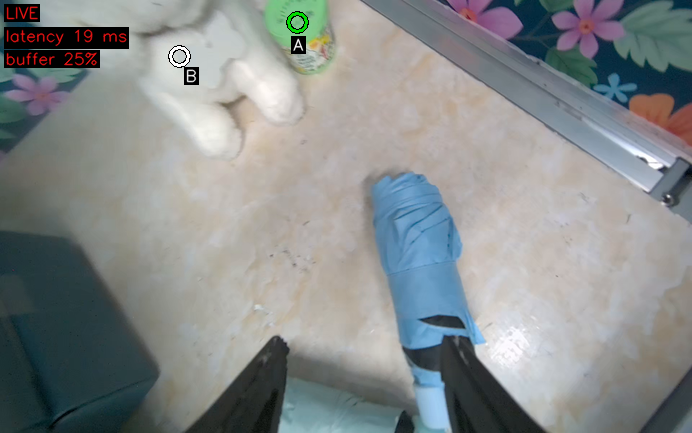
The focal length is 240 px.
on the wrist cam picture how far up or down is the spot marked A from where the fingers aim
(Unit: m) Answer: up 0.139
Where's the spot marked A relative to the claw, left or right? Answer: left
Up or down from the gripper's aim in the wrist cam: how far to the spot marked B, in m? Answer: up 0.106
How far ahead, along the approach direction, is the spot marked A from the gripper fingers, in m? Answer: 0.239
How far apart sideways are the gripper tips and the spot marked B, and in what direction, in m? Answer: left 0.145
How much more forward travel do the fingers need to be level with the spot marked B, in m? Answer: 0.165
